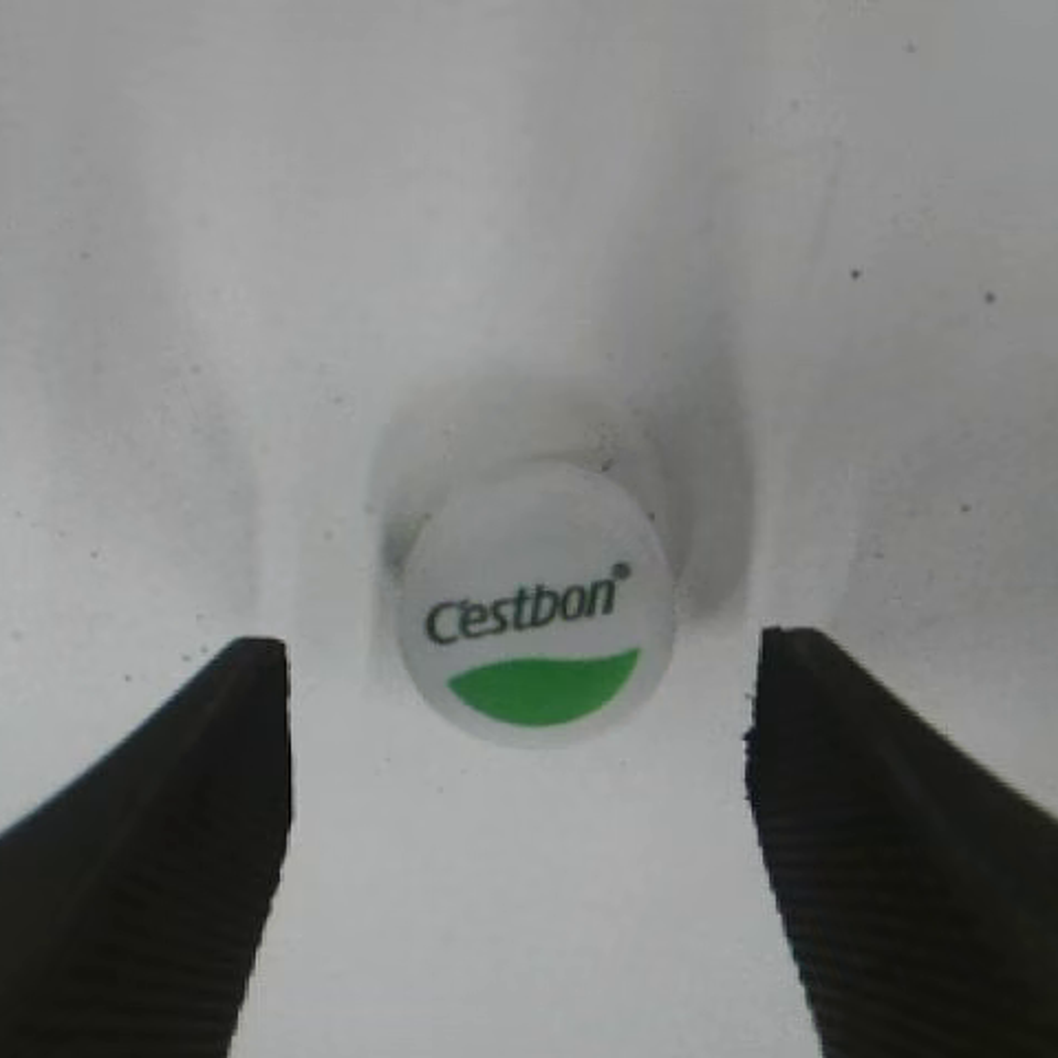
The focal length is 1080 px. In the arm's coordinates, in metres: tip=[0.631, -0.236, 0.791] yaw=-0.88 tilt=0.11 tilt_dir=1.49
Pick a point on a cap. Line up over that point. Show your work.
Cap: at (534, 602)
Spot straight below the gripper: (525, 715)
Offset right in the picture ≈ 0.001 m
Offset up in the picture ≈ 0.014 m
Picture right, in the arm's axes = (cos(yaw), sin(yaw)) = (cos(-0.88), sin(-0.88)) = (0.637, -0.771)
Picture up, in the arm's axes = (-sin(yaw), cos(yaw)) = (0.771, 0.637)
Move = offset right · picture right + offset up · picture up = 0.001 · (0.637, -0.771) + 0.014 · (0.771, 0.637) = (0.011, 0.008) m
Target = tip + move = (0.631, -0.236) + (0.011, 0.008) = (0.642, -0.228) m
Length of the move = √(0.011² + 0.008²) = 0.014 m
Lined up to begin with (within 0.02 m)? 0.014 < 0.02, so yes
